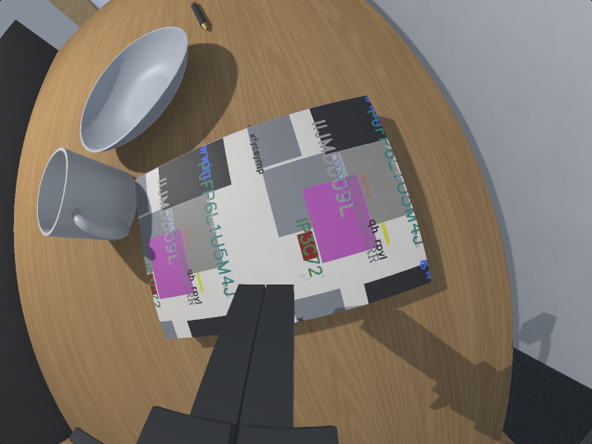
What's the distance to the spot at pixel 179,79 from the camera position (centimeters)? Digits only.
18.0

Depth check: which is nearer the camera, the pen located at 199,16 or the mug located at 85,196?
mug

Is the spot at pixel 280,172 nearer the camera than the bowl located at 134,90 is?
yep

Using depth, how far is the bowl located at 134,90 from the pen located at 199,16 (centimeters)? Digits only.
14.7

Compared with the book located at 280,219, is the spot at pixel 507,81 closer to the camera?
nope

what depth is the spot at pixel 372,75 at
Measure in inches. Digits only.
7.4

